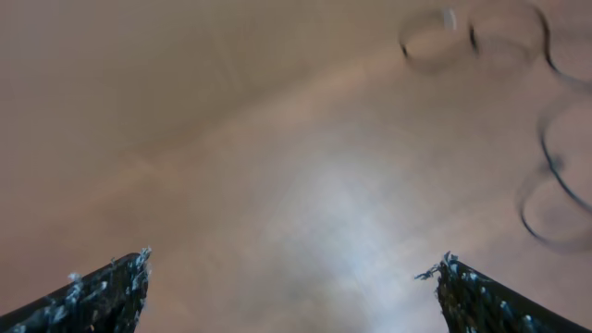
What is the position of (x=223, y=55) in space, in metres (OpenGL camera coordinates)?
(-0.123, 0.185, -0.499)

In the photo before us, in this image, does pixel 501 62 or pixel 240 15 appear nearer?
pixel 240 15

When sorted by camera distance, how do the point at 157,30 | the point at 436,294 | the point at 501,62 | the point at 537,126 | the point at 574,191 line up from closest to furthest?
the point at 157,30, the point at 436,294, the point at 574,191, the point at 537,126, the point at 501,62

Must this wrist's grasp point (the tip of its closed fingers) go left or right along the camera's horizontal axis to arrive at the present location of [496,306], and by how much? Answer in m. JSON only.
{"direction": "right", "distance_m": 0.048}

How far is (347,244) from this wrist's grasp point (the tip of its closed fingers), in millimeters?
412

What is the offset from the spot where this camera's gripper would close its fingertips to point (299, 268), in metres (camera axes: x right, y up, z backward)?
(0.004, -0.130, -0.388)

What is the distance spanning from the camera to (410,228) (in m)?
0.486

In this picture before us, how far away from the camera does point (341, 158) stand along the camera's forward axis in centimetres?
54.1

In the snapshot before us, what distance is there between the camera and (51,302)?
0.205 feet

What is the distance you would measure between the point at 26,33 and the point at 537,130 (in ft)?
2.504

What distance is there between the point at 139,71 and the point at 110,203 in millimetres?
263

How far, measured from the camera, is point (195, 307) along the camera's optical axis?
479 mm

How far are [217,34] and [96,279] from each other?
455mm

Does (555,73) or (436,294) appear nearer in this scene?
(436,294)

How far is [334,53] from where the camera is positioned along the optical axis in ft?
1.985

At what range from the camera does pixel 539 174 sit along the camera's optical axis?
493mm

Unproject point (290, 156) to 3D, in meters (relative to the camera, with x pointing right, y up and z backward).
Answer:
(-0.011, 0.019, -0.554)

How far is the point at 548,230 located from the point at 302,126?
432 mm

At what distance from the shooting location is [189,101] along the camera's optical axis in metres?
0.551

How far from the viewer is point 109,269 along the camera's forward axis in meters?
0.078

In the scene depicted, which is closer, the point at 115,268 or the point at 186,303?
the point at 115,268

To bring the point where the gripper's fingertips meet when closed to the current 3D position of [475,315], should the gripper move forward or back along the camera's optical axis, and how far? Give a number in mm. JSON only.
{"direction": "back", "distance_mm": 17}

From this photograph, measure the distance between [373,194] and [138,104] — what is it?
1.403 feet

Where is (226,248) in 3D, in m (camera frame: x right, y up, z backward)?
(-0.120, -0.137, -0.508)

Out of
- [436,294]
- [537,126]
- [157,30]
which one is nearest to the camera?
[157,30]

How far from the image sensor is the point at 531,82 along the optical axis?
55.3cm

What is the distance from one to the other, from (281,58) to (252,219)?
0.299 metres
